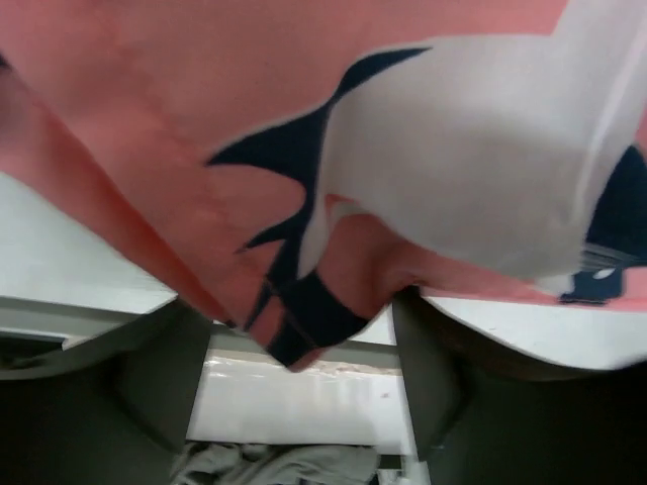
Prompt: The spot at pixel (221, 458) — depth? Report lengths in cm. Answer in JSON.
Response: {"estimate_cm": 48}

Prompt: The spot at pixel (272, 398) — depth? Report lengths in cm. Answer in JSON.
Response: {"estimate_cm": 29}

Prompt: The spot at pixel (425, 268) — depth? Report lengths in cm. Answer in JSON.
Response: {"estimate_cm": 11}

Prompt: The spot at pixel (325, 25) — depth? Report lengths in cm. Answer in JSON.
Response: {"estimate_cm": 6}

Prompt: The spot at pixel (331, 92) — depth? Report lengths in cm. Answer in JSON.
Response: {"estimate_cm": 7}

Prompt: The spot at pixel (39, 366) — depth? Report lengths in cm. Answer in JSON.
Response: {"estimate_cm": 7}

